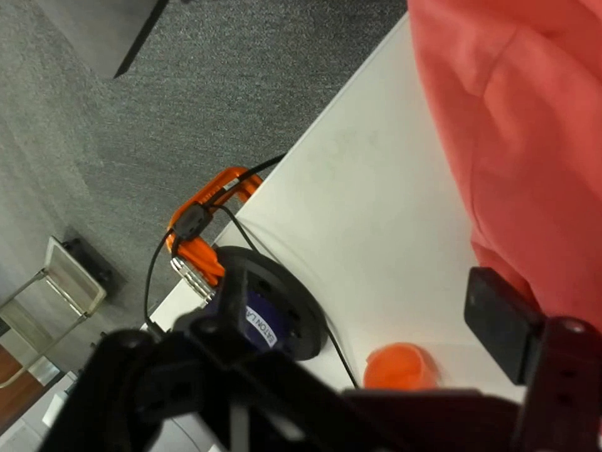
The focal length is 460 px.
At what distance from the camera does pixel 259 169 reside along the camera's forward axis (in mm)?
503

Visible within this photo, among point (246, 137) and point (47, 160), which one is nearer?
point (246, 137)

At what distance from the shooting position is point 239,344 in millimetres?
110

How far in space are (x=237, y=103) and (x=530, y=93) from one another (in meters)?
1.259

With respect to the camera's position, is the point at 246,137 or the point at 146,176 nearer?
the point at 246,137

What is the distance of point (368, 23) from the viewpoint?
3.520ft

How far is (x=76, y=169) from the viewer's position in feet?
7.277

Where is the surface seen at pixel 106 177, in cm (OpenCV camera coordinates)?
(-91.7, -22.6, 210.7)

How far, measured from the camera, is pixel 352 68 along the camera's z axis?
1164 mm

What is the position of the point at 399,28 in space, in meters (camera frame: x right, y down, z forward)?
(0.054, -0.108, 0.257)

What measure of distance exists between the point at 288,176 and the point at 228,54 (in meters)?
1.063

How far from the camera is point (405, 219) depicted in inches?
13.26

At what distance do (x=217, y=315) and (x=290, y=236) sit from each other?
0.297 metres

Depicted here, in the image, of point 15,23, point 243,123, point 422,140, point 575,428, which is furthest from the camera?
point 15,23

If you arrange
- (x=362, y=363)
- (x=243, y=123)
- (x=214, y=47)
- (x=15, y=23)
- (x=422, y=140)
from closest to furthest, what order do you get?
(x=422, y=140), (x=362, y=363), (x=214, y=47), (x=243, y=123), (x=15, y=23)

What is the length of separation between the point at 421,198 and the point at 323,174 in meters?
0.074

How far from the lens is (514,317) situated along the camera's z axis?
0.135m

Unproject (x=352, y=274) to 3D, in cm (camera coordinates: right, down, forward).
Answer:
(4.4, 4.2, 40.4)

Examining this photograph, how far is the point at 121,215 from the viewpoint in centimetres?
225.3

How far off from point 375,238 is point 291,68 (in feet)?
3.231

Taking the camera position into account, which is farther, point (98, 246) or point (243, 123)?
point (98, 246)

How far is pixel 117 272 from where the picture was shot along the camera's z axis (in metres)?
2.715

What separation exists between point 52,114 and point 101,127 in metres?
0.347
